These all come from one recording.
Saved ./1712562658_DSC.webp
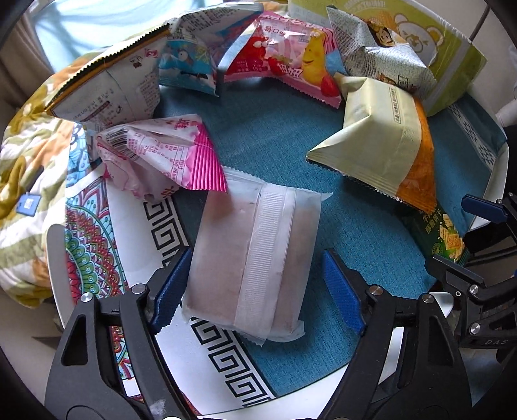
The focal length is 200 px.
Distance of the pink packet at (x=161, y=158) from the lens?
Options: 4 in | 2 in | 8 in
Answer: 4 in
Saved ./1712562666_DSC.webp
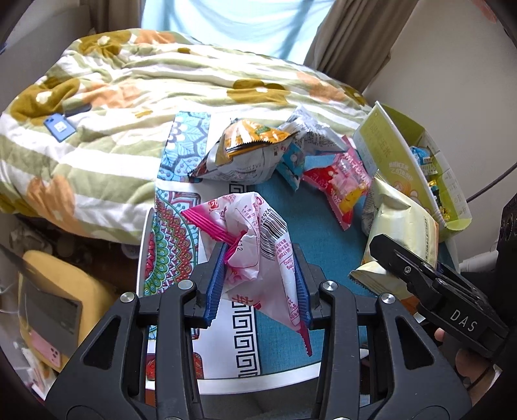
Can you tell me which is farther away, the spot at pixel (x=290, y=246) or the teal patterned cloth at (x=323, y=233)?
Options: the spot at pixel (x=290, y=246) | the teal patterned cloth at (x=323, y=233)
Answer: the teal patterned cloth at (x=323, y=233)
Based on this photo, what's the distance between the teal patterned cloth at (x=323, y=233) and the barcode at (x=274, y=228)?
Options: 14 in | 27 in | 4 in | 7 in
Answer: 7 in
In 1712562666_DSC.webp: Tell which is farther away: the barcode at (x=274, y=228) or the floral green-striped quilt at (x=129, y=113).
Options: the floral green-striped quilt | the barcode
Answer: the floral green-striped quilt
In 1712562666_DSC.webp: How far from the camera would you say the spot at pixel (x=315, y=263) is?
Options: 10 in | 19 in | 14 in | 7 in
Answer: 10 in
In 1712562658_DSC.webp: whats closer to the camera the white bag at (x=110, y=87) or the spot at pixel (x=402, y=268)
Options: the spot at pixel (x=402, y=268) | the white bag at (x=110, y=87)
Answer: the white bag at (x=110, y=87)
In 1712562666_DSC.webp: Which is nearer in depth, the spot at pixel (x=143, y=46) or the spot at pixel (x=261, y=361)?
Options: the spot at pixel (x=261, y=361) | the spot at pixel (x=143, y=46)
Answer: the spot at pixel (x=261, y=361)
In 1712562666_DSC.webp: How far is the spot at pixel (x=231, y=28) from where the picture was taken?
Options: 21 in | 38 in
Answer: 38 in
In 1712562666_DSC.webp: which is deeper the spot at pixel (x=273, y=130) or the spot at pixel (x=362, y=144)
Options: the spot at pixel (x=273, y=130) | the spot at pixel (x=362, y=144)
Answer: the spot at pixel (x=362, y=144)
